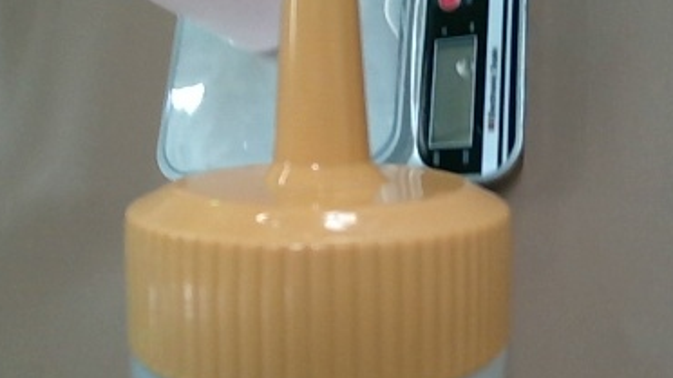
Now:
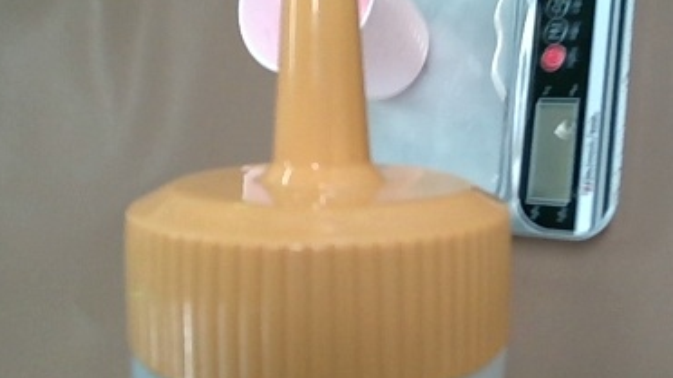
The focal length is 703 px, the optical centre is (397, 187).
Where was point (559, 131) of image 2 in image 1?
[459, 69]
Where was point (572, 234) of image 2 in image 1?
[479, 175]
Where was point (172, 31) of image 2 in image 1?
[66, 31]
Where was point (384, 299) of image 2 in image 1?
moved
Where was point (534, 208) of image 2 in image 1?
[436, 153]
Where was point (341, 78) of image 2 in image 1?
moved
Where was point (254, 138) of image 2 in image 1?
[145, 128]
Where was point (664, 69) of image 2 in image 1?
[568, 5]
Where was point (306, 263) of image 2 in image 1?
moved
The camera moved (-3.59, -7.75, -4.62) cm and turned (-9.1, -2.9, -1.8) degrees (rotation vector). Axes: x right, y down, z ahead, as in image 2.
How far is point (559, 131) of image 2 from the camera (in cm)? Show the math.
In image 1: (459, 69)
Lens distortion: small
With the camera's turn undone = (459, 69) rotated by (9.1, 2.9, 1.8) degrees = (504, -48)
Shift in y = -48 − 131 = -179 px
Pixels from centre = -48 − 187 = -235 px
Depth = (focal length × move down − pixels from centre × move ahead) ÷ shift = (703 × (-7.75) − (-235) × (-4.62)) ÷ (-179) = (-5448.25 − 1085.7) ÷ (-179) = -6533.95 ÷ (-179) = 36.5 cm
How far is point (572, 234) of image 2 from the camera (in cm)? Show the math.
In image 1: (479, 175)
Lens distortion: small
With the camera's turn undone = (479, 175) rotated by (9.1, 2.9, 1.8) degrees = (519, 65)
Shift in y = 65 − 234 = -169 px
Pixels from centre = 65 − 187 = -122 px
Depth = (focal length × move down − pixels from centre × move ahead) ÷ shift = (703 × (-7.75) − (-122) × (-4.62)) ÷ (-169) = (-5448.25 − 563.64) ÷ (-169) = -6011.89 ÷ (-169) = 35.6 cm
